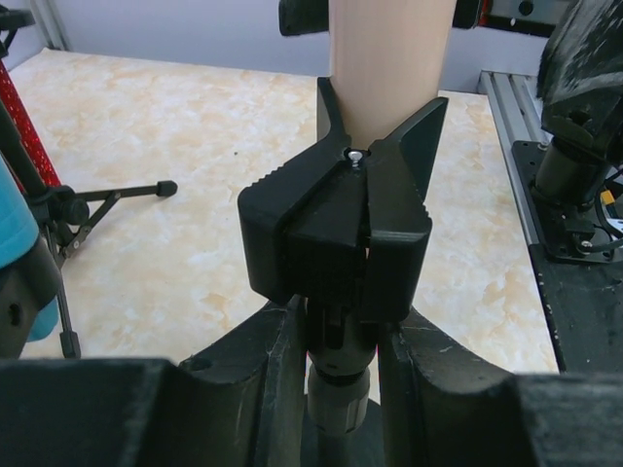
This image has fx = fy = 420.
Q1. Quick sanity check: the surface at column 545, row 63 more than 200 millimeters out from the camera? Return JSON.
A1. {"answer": false}

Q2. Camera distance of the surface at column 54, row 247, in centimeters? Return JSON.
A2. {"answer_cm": 34.2}

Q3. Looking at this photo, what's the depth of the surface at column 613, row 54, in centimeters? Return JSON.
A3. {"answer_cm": 11.4}

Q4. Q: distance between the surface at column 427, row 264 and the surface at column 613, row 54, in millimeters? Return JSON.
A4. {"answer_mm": 281}

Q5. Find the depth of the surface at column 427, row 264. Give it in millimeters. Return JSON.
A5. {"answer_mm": 382}

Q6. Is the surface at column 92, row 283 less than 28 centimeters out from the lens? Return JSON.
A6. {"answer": false}

